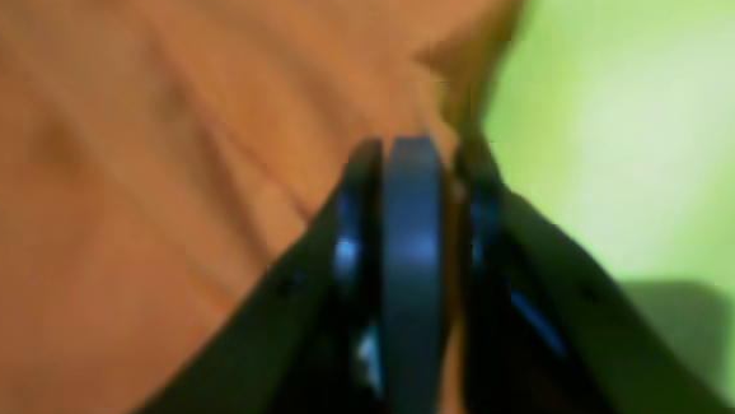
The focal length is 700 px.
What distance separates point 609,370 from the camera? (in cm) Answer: approx. 6.7 centimetres
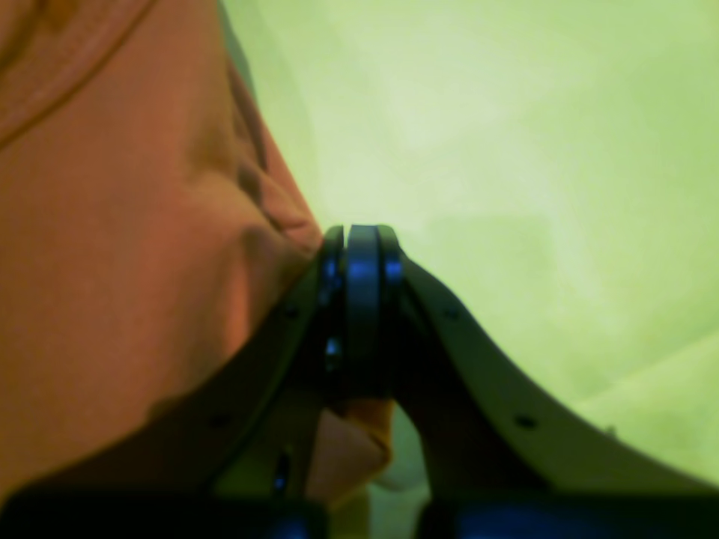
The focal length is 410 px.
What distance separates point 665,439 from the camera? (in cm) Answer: approx. 15.1 centimetres
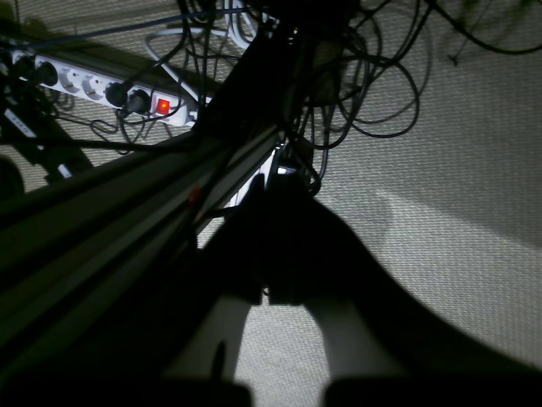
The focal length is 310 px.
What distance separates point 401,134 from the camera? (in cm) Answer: approx. 51.4 centimetres
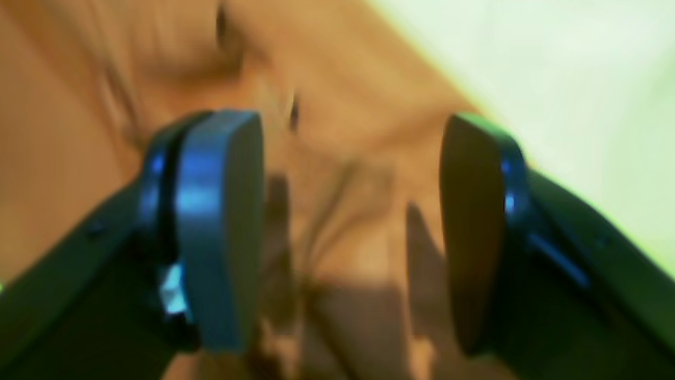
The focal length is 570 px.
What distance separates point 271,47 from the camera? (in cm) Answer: approx. 21.0 centimetres
